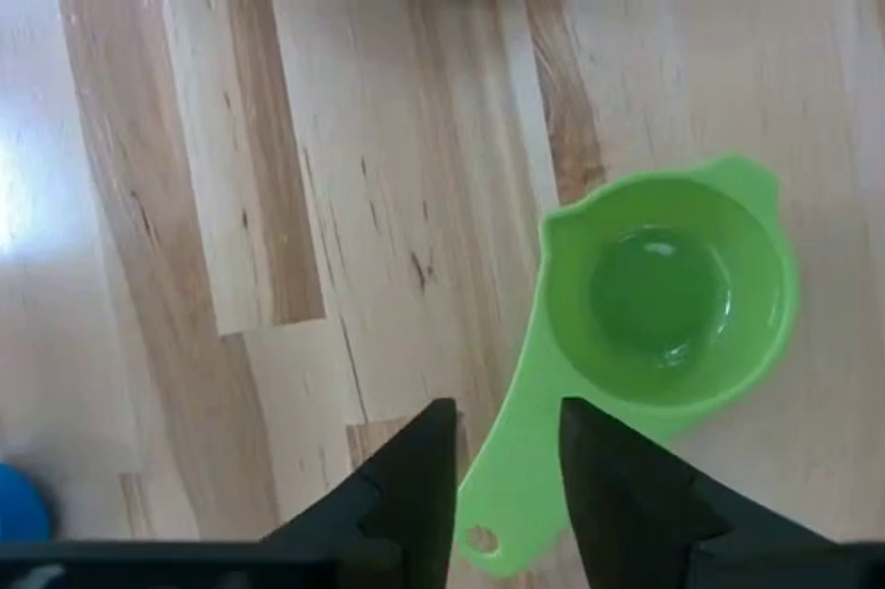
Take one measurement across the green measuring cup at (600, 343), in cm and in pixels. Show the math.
Actual size ≈ 5.9 cm
Edge pixels: (541, 269), (674, 435)
Size in the image = √((674 − 541)² + (435 − 269)²) = 213 px
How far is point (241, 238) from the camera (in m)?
0.21
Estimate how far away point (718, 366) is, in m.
0.17
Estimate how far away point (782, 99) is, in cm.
17.7
